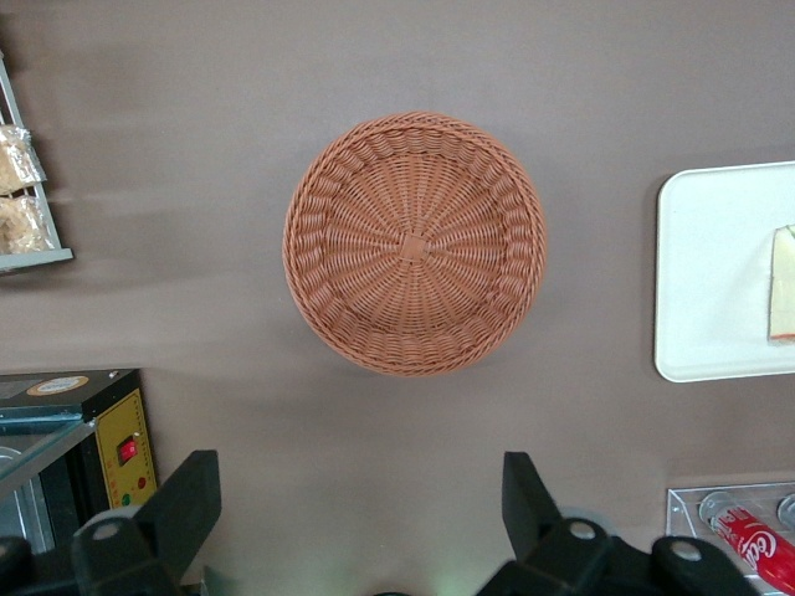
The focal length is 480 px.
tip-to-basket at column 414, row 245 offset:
31 mm to the right, 53 mm up, 428 mm forward
